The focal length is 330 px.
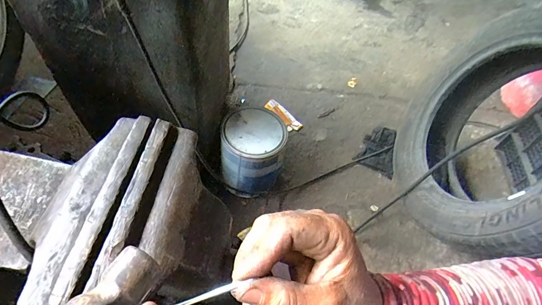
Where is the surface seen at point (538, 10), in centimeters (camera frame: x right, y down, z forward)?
(53.1, -28.4, 68.7)

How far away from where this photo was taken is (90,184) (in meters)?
0.313

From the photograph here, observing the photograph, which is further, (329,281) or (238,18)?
(238,18)

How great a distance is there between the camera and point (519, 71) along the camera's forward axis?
844 millimetres

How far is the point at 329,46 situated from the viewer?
136.6 cm

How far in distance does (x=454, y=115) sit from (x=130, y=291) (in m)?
0.968

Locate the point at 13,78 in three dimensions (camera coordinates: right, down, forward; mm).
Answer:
(-890, -255, 1091)

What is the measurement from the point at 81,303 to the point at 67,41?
54.5cm

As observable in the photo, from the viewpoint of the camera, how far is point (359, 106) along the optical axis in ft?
3.844

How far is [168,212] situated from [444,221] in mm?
632

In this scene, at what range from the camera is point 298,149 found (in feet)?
3.385

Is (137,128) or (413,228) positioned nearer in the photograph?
(137,128)

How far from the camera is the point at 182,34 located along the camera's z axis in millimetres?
554

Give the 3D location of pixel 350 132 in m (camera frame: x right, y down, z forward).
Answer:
(0.260, -0.068, 1.108)

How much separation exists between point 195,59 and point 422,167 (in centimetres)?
63.7

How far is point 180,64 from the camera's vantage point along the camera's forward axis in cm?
60.7

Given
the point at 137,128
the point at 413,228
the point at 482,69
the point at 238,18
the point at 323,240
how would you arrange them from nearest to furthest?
the point at 323,240
the point at 137,128
the point at 482,69
the point at 413,228
the point at 238,18

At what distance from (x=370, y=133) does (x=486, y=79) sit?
1.170 feet

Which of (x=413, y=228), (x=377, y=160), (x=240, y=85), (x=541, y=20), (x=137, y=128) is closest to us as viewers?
(x=137, y=128)

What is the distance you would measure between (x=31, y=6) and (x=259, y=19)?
3.444ft

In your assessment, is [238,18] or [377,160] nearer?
[377,160]

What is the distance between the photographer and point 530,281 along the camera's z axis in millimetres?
313

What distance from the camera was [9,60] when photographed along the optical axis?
42.13 inches
